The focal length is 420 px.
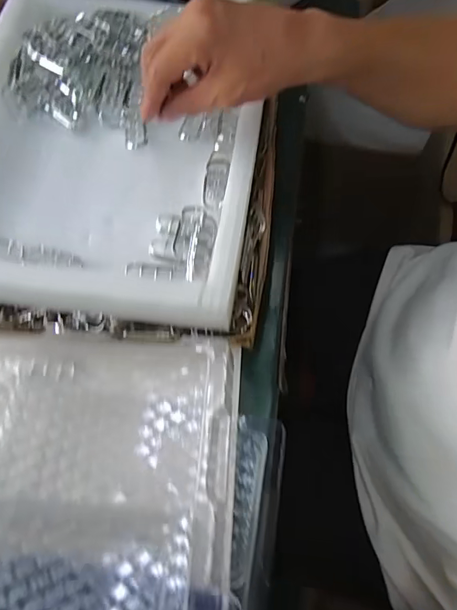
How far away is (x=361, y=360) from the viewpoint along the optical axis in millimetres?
476

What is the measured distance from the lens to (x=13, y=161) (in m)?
0.400

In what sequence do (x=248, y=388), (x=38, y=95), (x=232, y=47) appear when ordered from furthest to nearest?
(x=38, y=95)
(x=248, y=388)
(x=232, y=47)

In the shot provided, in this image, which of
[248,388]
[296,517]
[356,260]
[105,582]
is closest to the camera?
[105,582]

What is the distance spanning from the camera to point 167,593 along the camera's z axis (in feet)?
0.865

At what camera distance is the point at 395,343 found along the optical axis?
0.414m

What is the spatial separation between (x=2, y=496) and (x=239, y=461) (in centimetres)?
16.9

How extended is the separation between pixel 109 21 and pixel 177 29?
8.61 inches

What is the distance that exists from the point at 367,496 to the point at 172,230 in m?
0.327

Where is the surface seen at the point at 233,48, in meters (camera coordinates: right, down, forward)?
(0.004, -0.184, 0.296)

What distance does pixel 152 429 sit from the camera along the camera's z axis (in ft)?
0.981

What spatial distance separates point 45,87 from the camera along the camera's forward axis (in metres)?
0.421

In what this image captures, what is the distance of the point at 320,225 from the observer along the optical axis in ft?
2.985

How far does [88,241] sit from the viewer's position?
1.220 ft

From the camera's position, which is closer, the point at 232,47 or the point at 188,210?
the point at 232,47

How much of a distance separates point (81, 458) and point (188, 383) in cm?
8.6

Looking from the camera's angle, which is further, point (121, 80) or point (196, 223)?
point (121, 80)

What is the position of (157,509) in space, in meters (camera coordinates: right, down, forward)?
(-0.045, 0.131, 0.277)

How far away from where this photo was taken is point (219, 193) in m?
0.380

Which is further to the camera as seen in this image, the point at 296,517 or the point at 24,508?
the point at 296,517

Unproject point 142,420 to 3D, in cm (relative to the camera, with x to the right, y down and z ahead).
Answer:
(-6.0, 8.1, 30.3)

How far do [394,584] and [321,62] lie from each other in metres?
0.476

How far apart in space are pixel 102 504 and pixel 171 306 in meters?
0.141
